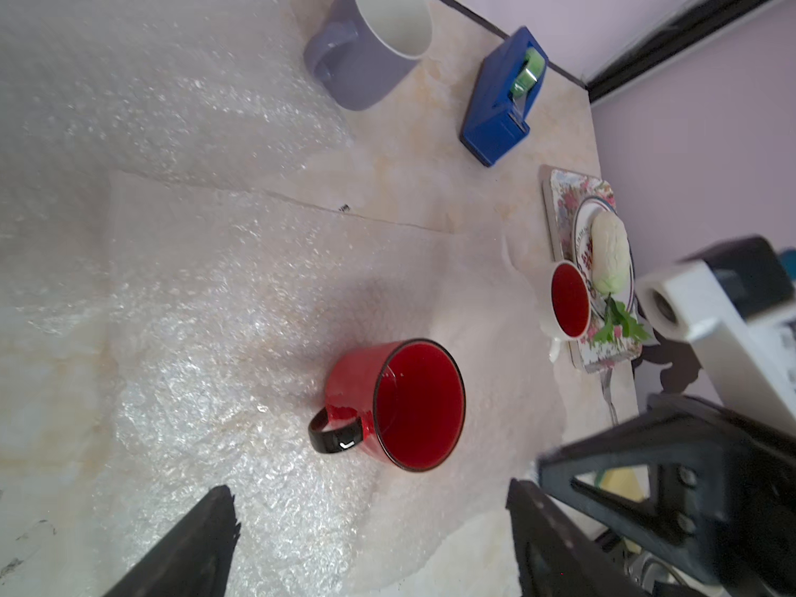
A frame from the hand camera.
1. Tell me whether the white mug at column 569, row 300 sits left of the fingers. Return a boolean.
False
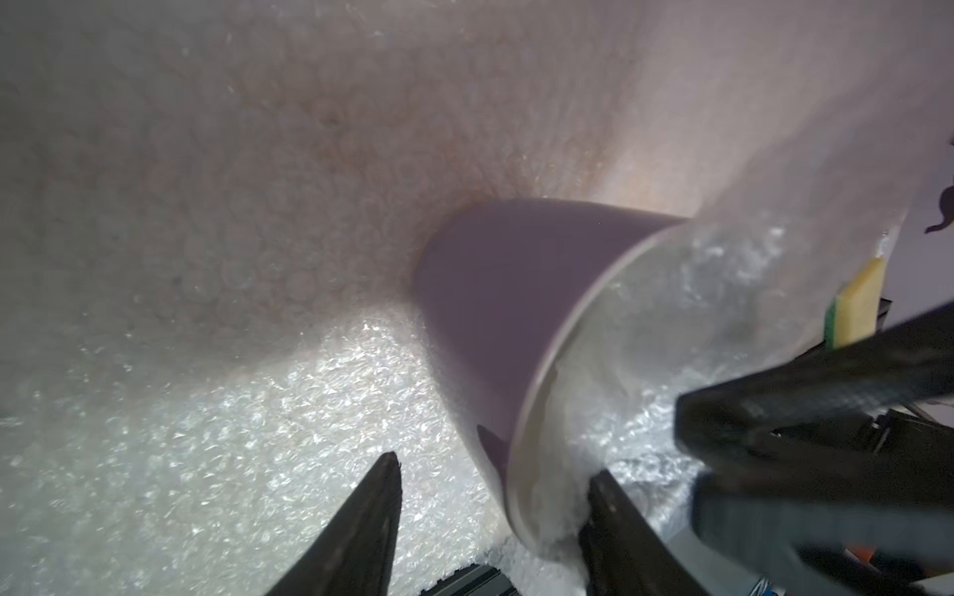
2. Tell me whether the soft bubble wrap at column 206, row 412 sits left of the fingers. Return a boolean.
True
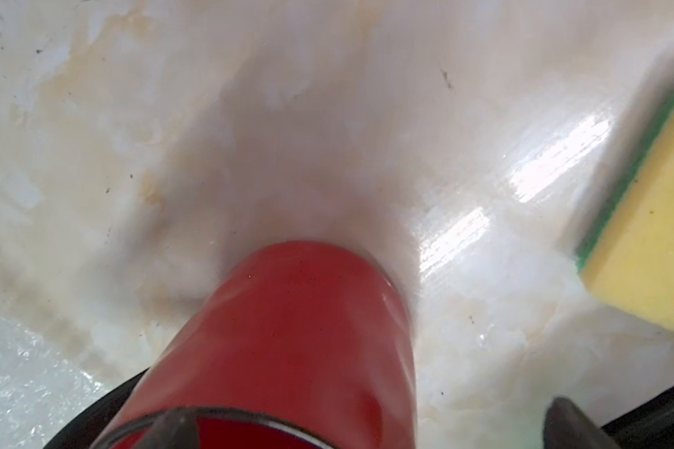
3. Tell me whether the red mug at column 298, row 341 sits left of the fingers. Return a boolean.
True
